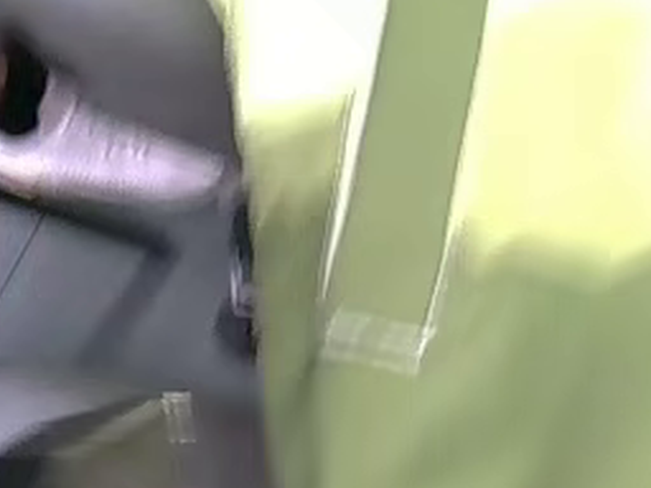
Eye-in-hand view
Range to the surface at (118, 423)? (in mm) 96
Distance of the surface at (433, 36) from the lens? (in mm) 200
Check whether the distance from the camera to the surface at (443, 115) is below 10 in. Yes.
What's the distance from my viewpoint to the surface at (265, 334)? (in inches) 7.5
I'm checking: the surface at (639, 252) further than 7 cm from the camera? Yes.
